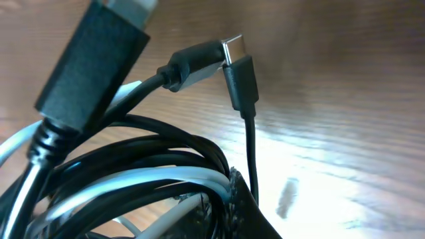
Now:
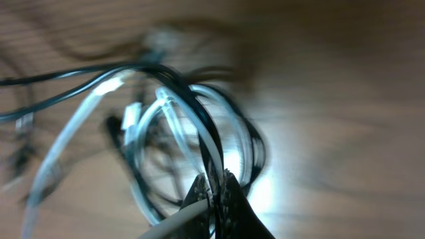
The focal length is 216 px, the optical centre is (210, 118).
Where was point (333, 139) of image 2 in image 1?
out of view
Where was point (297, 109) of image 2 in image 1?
out of view
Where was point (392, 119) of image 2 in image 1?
out of view
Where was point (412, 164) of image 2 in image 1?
out of view
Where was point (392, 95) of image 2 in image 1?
out of view
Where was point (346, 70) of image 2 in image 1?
out of view
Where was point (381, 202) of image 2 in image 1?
out of view
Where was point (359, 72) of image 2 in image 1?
out of view
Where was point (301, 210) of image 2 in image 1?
out of view
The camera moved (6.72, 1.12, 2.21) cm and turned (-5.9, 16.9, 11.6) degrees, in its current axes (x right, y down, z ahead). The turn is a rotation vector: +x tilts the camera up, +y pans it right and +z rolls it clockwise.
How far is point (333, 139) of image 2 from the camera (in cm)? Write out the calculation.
Same point in image 1: out of view, so can't triangulate
Depth by eye ≈ 13.6 cm
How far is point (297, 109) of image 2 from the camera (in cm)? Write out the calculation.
Same point in image 1: out of view, so can't triangulate
Depth by eye ≈ 13.3 cm
